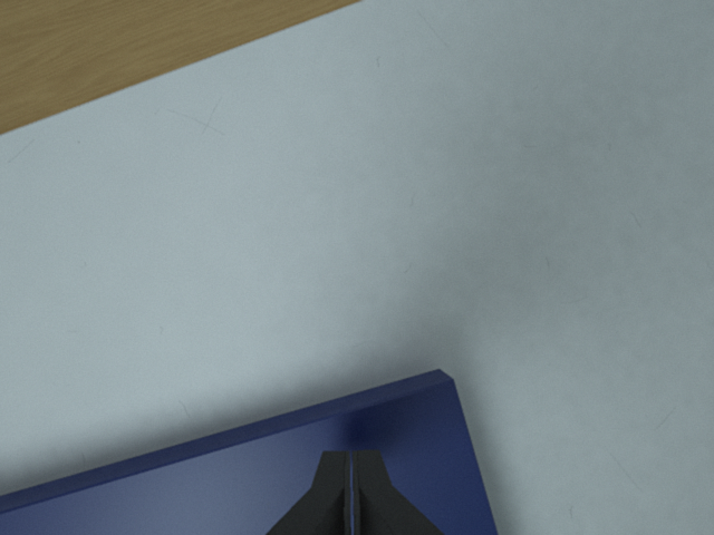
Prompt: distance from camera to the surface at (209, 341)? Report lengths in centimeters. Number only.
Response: 19

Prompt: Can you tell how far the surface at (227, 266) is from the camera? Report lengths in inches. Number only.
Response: 7

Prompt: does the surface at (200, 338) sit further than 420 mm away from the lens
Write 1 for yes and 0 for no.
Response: 0

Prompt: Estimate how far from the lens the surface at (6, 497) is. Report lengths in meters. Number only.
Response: 0.17

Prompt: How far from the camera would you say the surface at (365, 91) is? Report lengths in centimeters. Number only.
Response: 20

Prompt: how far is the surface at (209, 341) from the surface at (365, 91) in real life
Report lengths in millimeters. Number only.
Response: 131

